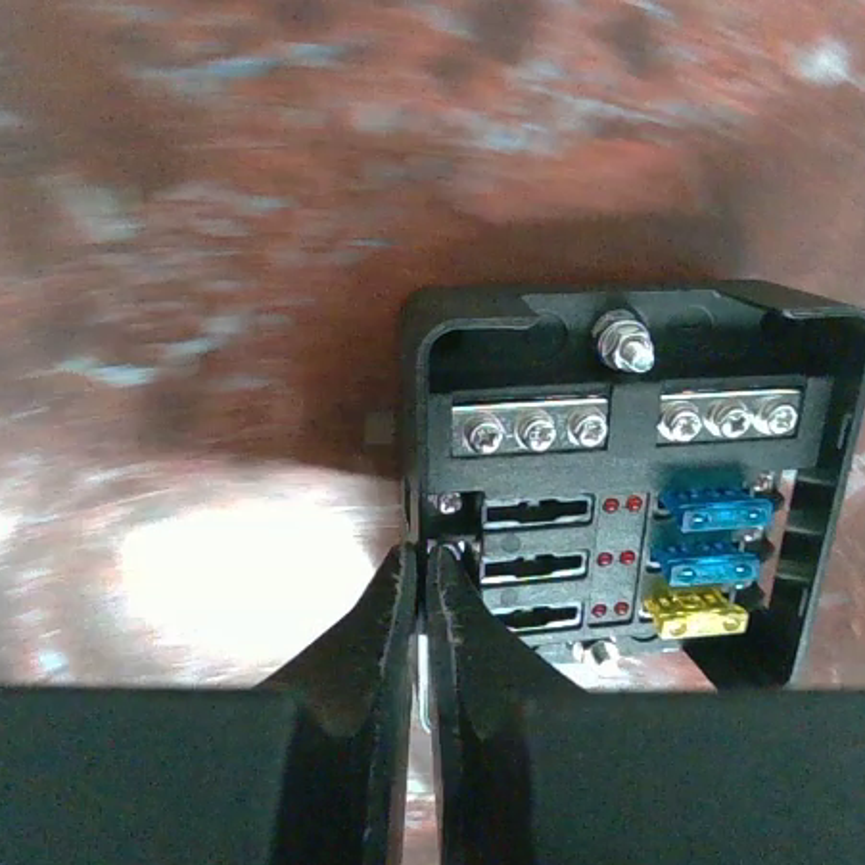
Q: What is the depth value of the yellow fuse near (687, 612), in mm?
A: 151 millimetres
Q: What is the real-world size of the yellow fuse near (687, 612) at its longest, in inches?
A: 0.8 inches
